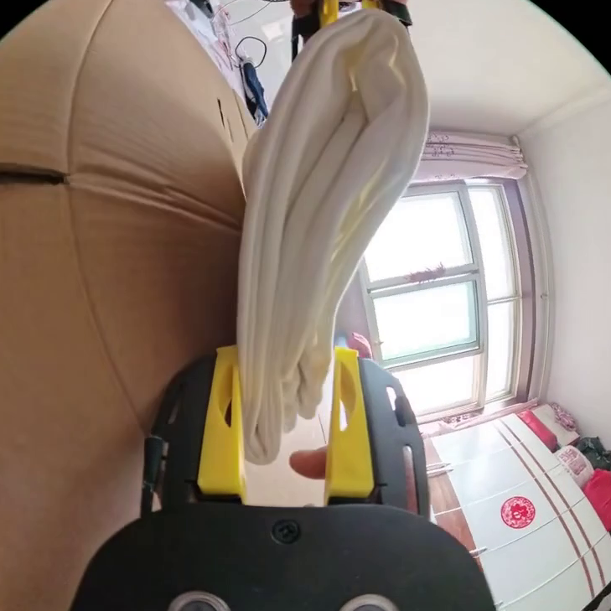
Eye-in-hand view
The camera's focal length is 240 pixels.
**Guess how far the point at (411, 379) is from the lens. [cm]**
Approx. 335 cm

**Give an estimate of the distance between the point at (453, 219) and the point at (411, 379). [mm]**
Approx. 2500 mm

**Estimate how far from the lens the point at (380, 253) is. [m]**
Approx. 3.31 m

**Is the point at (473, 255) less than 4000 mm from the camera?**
Yes

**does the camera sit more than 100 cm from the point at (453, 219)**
Yes

